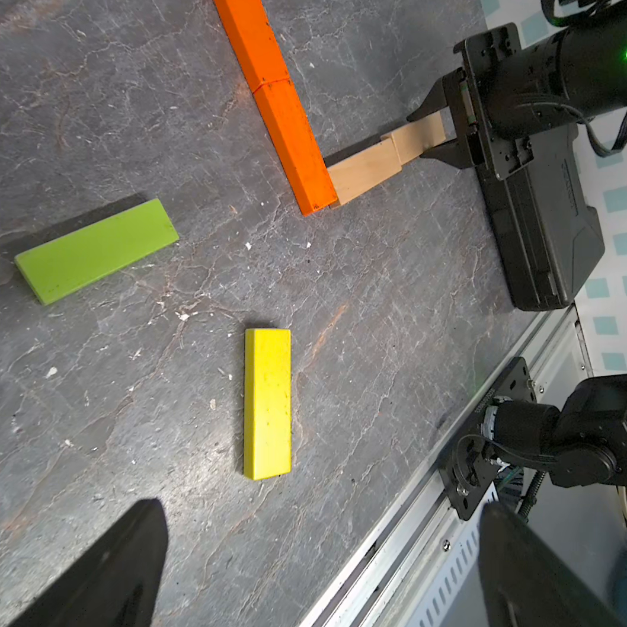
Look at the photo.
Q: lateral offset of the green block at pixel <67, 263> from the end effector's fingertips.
Probably 123 millimeters to the left.
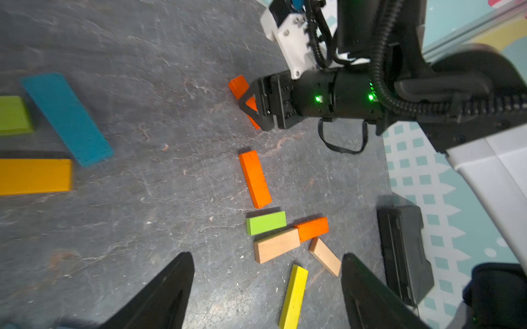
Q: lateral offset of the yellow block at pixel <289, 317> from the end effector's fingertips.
Probably 40 millimeters to the right.
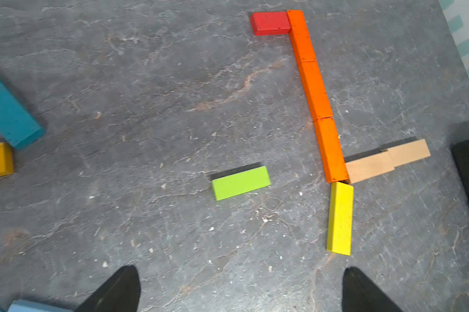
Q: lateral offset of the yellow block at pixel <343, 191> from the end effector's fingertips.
Probably 151 millimeters to the right.
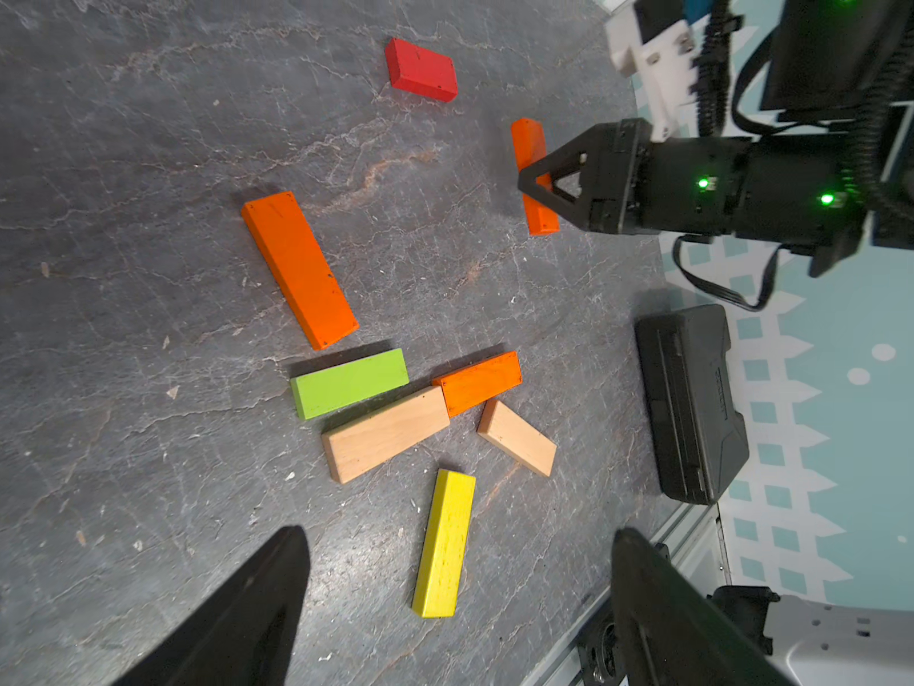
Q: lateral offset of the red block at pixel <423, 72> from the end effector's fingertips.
Probably 26 millimeters to the left.
